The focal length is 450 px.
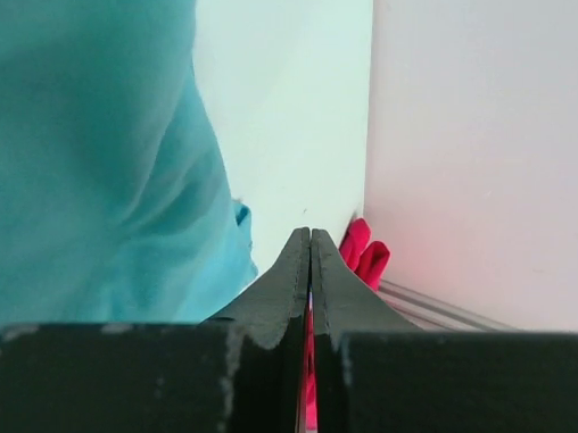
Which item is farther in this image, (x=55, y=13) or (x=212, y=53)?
(x=212, y=53)

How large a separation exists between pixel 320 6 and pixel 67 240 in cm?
18.3

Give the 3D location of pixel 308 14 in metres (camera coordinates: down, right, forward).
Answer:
(-0.107, 0.011, 0.235)

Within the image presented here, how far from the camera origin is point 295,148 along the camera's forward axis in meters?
0.267

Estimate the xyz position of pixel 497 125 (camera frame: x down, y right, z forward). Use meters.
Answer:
(-0.067, 0.155, 0.321)

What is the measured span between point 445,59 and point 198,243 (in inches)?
8.86

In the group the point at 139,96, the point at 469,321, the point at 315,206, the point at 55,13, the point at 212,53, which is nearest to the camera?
the point at 55,13

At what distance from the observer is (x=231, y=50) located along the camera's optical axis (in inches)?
7.26

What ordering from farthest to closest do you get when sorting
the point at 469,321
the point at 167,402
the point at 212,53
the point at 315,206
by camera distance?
1. the point at 469,321
2. the point at 315,206
3. the point at 212,53
4. the point at 167,402

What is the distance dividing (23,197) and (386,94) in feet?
0.969

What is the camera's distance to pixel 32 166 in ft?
0.392

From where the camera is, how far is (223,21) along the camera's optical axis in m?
0.175

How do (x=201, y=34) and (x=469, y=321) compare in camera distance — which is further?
(x=469, y=321)

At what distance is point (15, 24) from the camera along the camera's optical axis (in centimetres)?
10.6

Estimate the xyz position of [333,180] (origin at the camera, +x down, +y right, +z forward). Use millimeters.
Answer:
(-28, 35, 348)

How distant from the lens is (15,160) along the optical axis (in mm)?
115

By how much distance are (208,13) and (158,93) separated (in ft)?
0.137

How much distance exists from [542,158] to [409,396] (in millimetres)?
342

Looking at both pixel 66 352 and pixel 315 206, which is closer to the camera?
pixel 66 352

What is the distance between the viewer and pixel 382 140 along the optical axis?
387mm

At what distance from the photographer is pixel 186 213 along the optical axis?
186 millimetres

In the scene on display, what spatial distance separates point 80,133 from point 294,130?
0.473 feet

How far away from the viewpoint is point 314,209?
0.329m
